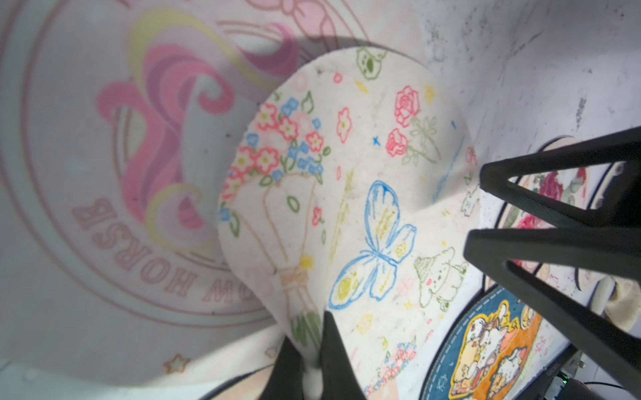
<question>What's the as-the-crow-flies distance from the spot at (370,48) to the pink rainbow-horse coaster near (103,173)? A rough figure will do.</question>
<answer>It's about 4 in.</answer>
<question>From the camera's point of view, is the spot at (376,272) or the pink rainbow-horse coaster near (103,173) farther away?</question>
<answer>The spot at (376,272), I'd say.</answer>
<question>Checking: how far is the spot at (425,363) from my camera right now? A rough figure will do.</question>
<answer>I'd estimate 7 in.</answer>
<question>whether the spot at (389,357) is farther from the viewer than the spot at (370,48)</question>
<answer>yes</answer>
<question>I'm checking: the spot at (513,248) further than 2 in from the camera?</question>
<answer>yes</answer>
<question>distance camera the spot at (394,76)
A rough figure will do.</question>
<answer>Approximately 4 in.</answer>
